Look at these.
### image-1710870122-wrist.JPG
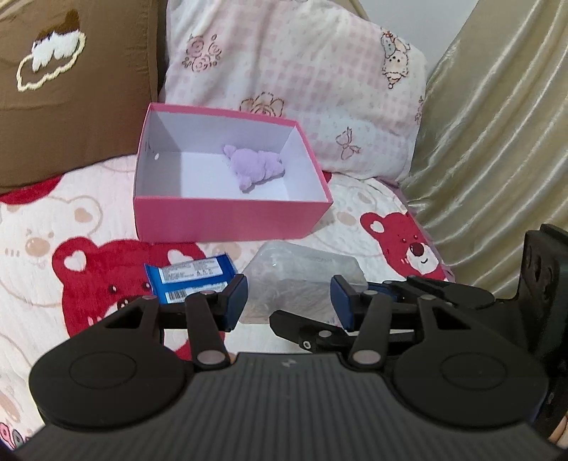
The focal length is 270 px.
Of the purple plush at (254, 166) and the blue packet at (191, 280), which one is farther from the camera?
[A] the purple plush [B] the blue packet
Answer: [A]
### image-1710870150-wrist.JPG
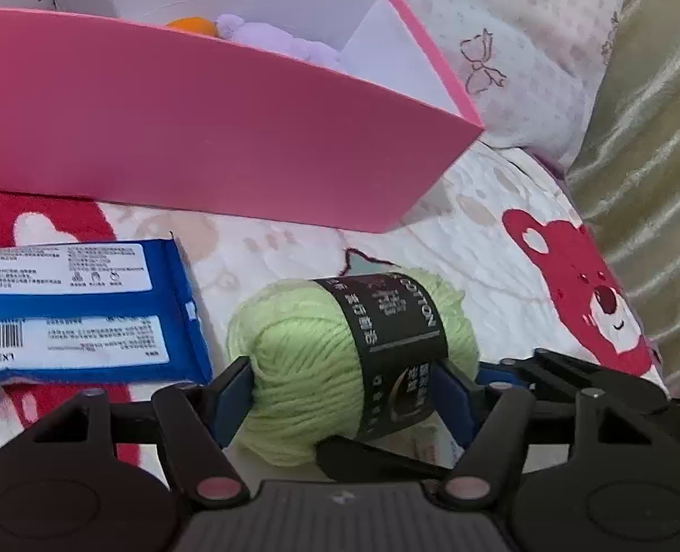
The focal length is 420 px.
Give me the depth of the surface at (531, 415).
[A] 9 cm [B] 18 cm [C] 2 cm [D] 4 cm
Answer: [A]
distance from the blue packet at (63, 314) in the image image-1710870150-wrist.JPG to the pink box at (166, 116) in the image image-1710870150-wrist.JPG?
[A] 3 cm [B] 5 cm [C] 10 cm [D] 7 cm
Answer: [C]
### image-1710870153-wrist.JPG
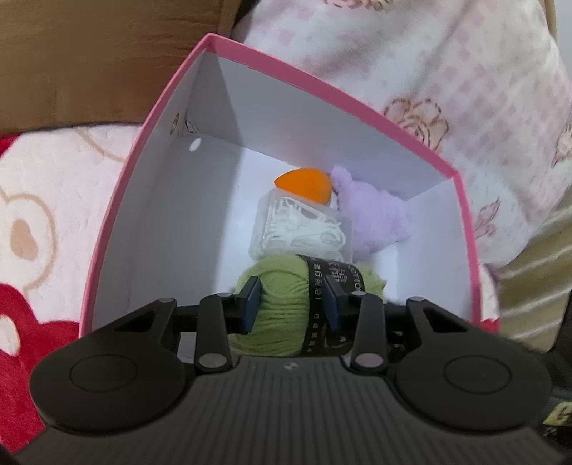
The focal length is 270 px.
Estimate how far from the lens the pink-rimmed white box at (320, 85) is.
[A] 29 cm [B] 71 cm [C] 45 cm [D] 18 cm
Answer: [D]
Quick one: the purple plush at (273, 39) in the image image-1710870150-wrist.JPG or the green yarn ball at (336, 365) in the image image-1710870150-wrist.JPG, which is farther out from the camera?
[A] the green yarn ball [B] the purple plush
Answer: [B]
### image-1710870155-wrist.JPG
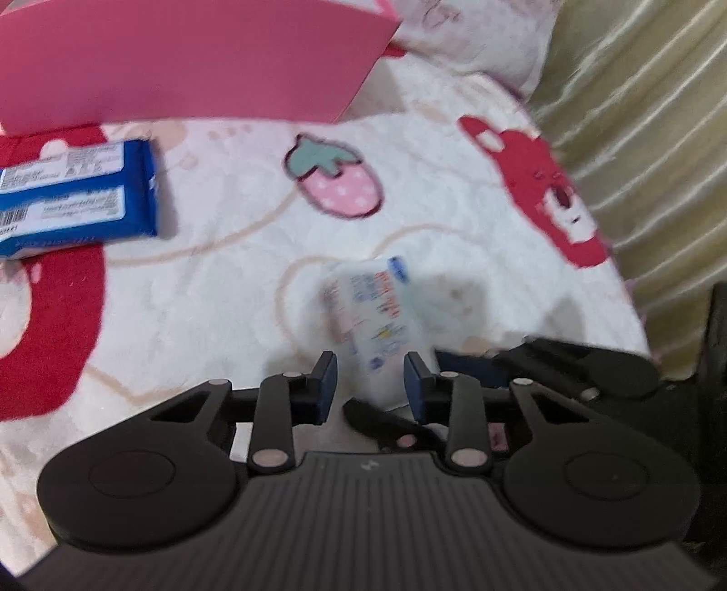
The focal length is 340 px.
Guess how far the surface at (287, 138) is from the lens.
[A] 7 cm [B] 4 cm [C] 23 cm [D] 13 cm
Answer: [C]
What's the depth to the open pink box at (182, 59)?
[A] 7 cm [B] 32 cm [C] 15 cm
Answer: [C]
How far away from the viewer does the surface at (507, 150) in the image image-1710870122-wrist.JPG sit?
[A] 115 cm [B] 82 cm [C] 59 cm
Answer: [C]
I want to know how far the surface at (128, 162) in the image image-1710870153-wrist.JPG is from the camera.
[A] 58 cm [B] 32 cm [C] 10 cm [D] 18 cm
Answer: [C]
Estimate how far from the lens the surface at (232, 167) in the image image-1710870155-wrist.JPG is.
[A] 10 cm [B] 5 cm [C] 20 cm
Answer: [C]
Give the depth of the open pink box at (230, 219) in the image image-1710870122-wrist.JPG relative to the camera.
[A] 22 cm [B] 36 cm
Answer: [B]
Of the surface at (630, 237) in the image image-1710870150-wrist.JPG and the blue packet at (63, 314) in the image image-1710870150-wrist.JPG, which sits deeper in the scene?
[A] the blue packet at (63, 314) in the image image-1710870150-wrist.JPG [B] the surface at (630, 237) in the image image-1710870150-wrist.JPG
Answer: [B]
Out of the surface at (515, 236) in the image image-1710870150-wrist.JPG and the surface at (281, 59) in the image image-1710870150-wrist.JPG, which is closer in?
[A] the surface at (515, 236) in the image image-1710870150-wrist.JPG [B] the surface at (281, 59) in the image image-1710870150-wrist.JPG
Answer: [B]
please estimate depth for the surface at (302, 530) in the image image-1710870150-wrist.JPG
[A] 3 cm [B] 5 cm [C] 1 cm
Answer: [B]
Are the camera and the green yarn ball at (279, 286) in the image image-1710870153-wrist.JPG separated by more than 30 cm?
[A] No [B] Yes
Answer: [A]
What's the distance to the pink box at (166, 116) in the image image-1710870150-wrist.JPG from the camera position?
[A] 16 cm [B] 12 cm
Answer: [A]
